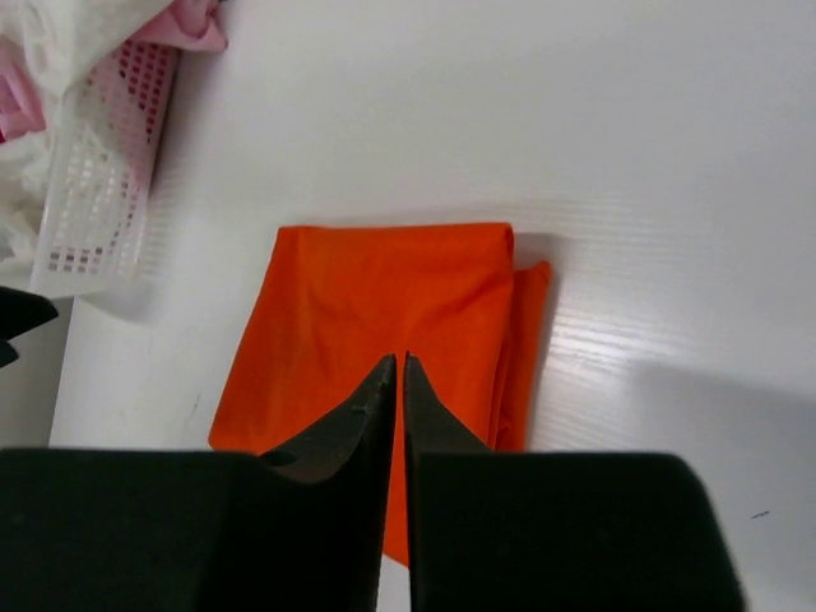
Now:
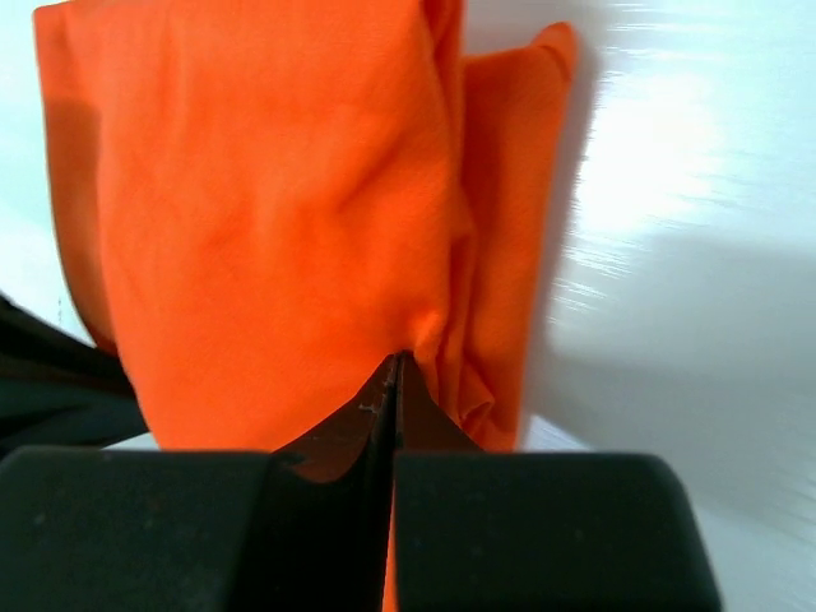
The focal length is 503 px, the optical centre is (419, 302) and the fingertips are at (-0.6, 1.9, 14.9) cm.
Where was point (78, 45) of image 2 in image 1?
[302, 245]
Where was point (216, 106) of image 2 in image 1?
[393, 273]
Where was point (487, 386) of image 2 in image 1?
[509, 420]
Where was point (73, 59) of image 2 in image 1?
[297, 251]
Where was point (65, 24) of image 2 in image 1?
[297, 236]
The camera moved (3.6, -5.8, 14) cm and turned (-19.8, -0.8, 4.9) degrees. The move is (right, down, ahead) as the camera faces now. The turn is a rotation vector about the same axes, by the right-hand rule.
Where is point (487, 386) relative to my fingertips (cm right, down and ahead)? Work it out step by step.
In image 1: (509, 420)
Lens distortion: small
Without the rotation = (509, 420) rotated by (19.8, 0.8, -4.9) degrees = (517, 236)
Disparity in y = 236 − 386 = -150 px
Pixels from centre = 236 − 302 = -66 px
Depth = (focal length × move down − pixels from centre × move ahead) / disparity = (503 × (-5.8) − (-66) × 14) / (-150) = (-2917.4 − (-924)) / (-150) = -1993.4 / (-150) = 13.3 cm
Right of the camera = (x − centre x) × depth / focal length = (487 − 419) × 13.3 / 503 = 1.8 cm
Down from the camera = (y − centre y) × depth / focal length = (386 − 302) × 13.3 / 503 = 2.2 cm
From the fingertips = (right, down, depth) − fingertips = (1.8, 2.2, 13.3) − (-0.6, 1.9, 14.9) = (2.4, 0.3, -1.6) cm
Between the fingers? maybe
